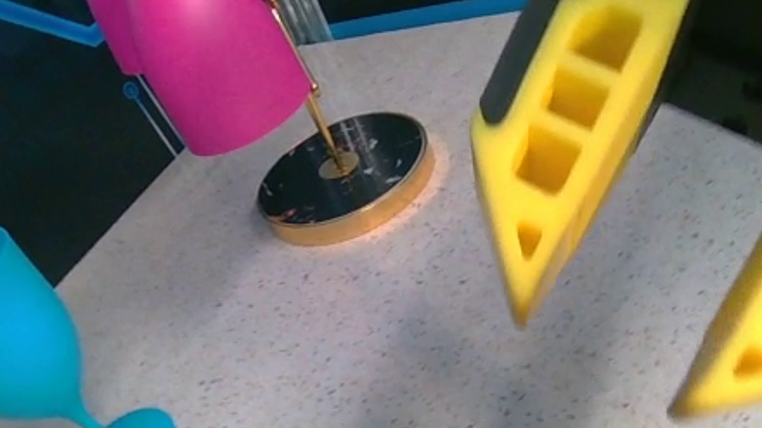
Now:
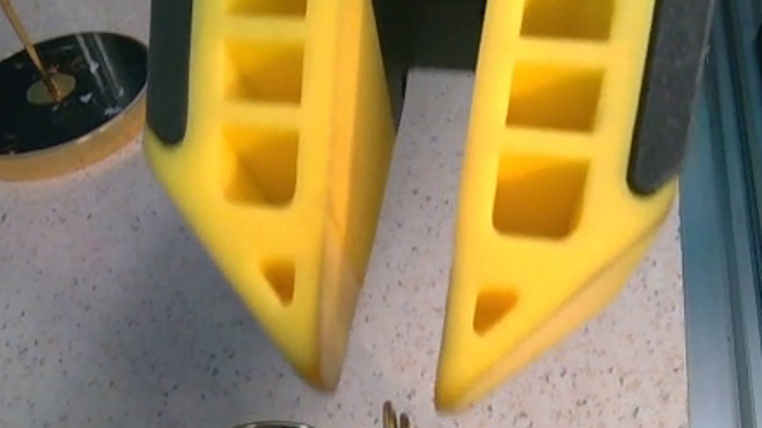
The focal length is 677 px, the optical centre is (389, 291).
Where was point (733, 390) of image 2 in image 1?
out of view
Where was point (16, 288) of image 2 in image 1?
[321, 337]
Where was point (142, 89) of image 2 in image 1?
[417, 157]
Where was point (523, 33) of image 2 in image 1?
moved
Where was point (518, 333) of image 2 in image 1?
moved
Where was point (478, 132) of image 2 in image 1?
moved
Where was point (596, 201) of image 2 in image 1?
moved
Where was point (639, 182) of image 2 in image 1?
moved
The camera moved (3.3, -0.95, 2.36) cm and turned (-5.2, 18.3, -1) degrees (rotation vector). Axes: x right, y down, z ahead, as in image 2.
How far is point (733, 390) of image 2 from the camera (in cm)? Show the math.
In image 1: out of view, so can't triangulate
Estimated depth ≈ 31.1 cm
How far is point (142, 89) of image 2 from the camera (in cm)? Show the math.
In image 1: (417, 157)
Lens distortion: small
Without the rotation = (417, 157) rotated by (5.2, -18.3, 1) degrees = (197, 83)
Parallax in x = 197 − 142 = 55 px
Pixels from centre = 197 − 389 = -192 px
Depth = (focal length × move right − pixels from centre × move ahead) / parallax = (677 × 3.3 − (-192) × 2.36) / 55 = (2234.1 − (-453.12)) / 55 = 2687.22 / 55 = 48.9 cm
